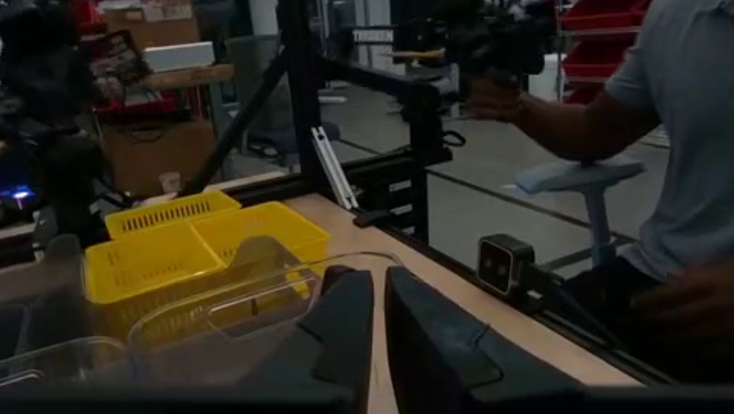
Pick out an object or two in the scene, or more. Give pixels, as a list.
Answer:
- person (719,158)

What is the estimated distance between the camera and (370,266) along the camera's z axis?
570 mm

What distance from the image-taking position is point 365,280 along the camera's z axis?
0.10 metres

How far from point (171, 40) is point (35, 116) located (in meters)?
2.38

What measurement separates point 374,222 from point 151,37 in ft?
7.87

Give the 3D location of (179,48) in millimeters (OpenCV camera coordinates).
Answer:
(-906, -764, 2327)

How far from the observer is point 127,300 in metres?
0.42

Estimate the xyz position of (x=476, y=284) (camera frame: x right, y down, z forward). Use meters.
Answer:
(0.115, 0.082, 0.527)

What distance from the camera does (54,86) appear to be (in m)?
0.47

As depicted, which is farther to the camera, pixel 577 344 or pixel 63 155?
pixel 63 155

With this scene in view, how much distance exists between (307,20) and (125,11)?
2254 mm

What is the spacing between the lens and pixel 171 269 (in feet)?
1.83

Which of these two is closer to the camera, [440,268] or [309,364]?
[309,364]

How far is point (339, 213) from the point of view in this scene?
2.447ft

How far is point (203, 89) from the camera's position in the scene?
8.048ft

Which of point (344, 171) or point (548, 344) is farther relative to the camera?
point (344, 171)

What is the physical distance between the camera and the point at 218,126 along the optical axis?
2512mm

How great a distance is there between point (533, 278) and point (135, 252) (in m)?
0.42
